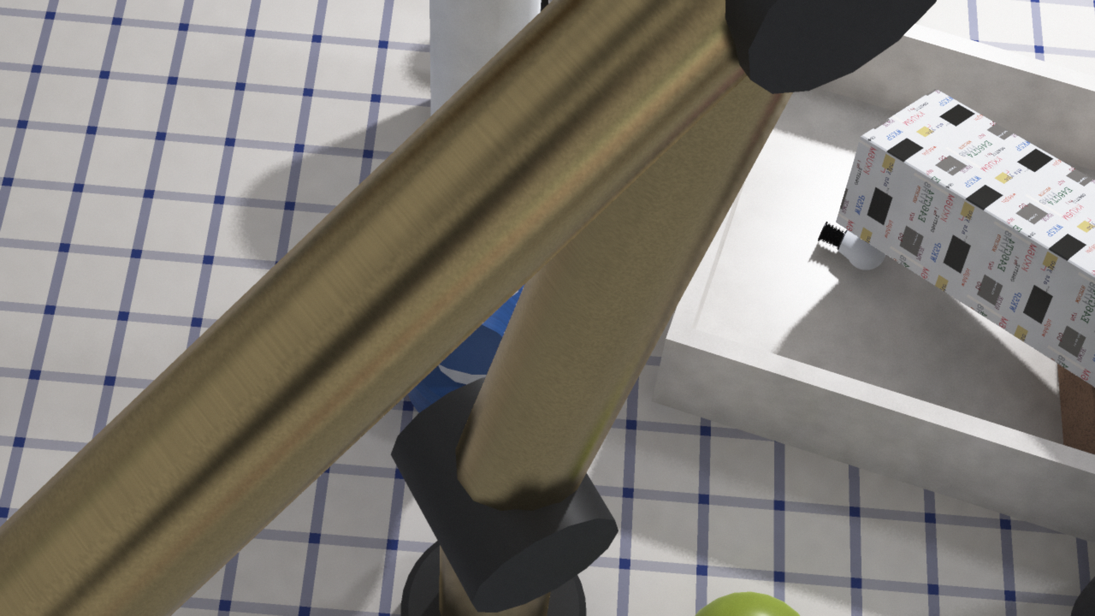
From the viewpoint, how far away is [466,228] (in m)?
0.533

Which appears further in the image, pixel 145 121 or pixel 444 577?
pixel 145 121

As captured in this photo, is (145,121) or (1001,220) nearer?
(1001,220)

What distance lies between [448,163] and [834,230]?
59.5cm

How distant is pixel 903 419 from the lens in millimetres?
977

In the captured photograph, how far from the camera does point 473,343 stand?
3.109 ft

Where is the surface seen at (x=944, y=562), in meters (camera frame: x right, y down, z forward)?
(0.220, 0.141, 1.012)

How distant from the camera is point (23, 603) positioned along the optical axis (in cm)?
54.7

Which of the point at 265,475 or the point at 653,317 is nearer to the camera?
the point at 265,475

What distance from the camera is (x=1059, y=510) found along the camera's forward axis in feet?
3.297

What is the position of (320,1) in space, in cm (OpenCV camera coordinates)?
(-14.7, -19.8, 118.2)

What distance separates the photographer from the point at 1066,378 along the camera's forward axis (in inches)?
41.52

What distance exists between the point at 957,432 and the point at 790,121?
26.6 cm

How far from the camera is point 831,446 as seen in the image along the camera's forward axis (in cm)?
102.7

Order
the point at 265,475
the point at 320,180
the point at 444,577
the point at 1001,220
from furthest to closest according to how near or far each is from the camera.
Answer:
the point at 320,180 > the point at 1001,220 > the point at 444,577 > the point at 265,475

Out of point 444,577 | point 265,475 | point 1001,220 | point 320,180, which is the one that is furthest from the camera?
point 320,180

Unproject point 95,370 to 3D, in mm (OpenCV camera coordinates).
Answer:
(-257, 36, 1042)

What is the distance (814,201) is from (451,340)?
608mm

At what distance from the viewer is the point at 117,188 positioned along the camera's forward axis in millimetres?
1103

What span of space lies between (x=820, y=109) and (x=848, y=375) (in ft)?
0.623

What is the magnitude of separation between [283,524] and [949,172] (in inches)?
16.17

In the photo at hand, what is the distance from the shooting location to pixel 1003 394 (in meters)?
1.063

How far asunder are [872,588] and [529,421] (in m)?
0.346
